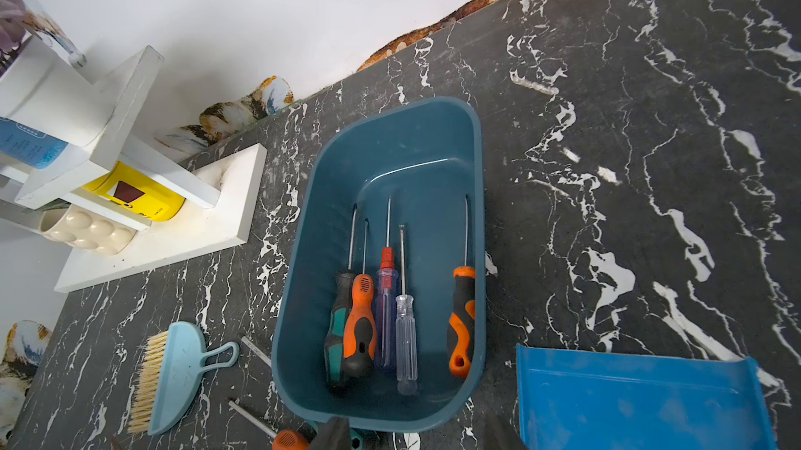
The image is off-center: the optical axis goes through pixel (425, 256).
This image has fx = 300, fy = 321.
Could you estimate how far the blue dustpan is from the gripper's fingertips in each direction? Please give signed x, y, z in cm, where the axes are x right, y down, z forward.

(13.5, 4.5, 8.6)

